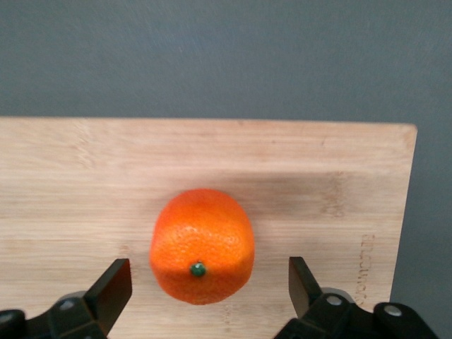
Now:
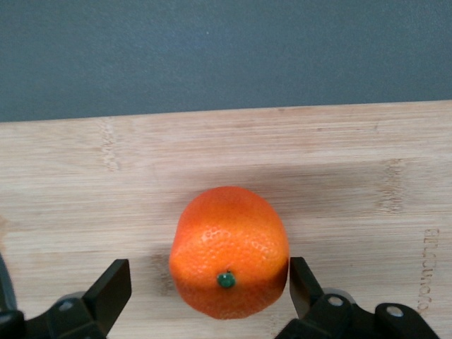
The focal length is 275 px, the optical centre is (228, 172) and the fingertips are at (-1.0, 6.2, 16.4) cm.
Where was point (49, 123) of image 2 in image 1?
[29, 120]
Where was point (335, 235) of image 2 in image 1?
[284, 236]
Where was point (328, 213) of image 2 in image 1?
[279, 216]
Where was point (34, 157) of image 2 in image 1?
[14, 150]
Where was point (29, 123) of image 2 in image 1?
[10, 119]
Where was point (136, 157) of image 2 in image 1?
[109, 156]
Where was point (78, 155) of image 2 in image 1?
[54, 151]
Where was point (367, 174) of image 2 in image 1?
[314, 184]
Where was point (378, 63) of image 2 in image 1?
[328, 86]
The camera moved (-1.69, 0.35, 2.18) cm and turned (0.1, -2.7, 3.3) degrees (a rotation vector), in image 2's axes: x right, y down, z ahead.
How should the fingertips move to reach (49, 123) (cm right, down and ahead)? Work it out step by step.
Same point in image 1: (29, 120)
Lens distortion: small
Corrected for the turn = (29, 120) rotated by (-0.1, 2.7, -3.3) degrees = (46, 133)
Disparity in y = 133 - 123 = 10 px
Pixels from centre = 133 - 172 = -39 px
Depth = (focal length × move down - pixels from centre × move ahead) / disparity = (275 × 0.35 - (-39) × 2.18) / 10 = (96.25 - (-85.02)) / 10 = 181.27 / 10 = 18.1 cm
Right of the camera = (x - centre x) × depth / focal length = (49 - 228) × 18.1 / 275 = -11.8 cm
Down from the camera = (y - centre y) × depth / focal length = (123 - 172) × 18.1 / 275 = -3.2 cm
From the fingertips = (right, down, depth) - fingertips = (-11.8, -3.2, 18.1) - (-1.0, 6.2, 16.4) = (-10.8, -9.4, 1.7) cm
Would closing now pinch that exact spot? no
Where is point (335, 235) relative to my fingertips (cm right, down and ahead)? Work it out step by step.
Same point in image 1: (284, 236)
Lens distortion: small
Corrected for the turn = (284, 236) rotated by (-0.1, 2.7, -3.3) degrees = (301, 233)
Disparity in x = 301 - 335 = -34 px
Pixels from centre = 301 - 228 = 73 px
Depth = (focal length × move right - pixels from centre × move ahead) / disparity = (275 × (-1.69) - 73 × 2.18) / (-34) = (-464.75 - 159.14) / (-34) = -623.89 / (-34) = 18.3 cm
Right of the camera = (x - centre x) × depth / focal length = (335 - 228) × 18.3 / 275 = 7.1 cm
Down from the camera = (y - centre y) × depth / focal length = (235 - 172) × 18.3 / 275 = 4.2 cm
From the fingertips = (right, down, depth) - fingertips = (7.1, 4.2, 18.3) - (-1.0, 6.2, 16.4) = (8.1, -2.0, 1.9) cm
Would closing now pinch that exact spot? no
